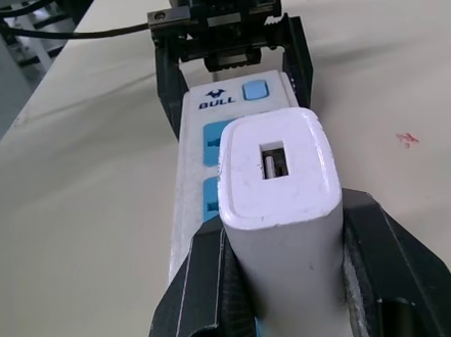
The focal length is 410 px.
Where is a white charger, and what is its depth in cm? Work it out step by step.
Position in the image: (279, 181)
Opposite edges: (228, 236), (341, 228)
Apparent span = sqrt((341 - 228)^2 + (236 - 228)^2) = 113 px
Physical span ≈ 2.1 cm
Distance from the camera = focal length * physical span / apparent span = 410 * 2.1 / 113 = 7.6 cm
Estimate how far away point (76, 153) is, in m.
0.255
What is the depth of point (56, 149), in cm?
26.3
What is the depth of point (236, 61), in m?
0.237
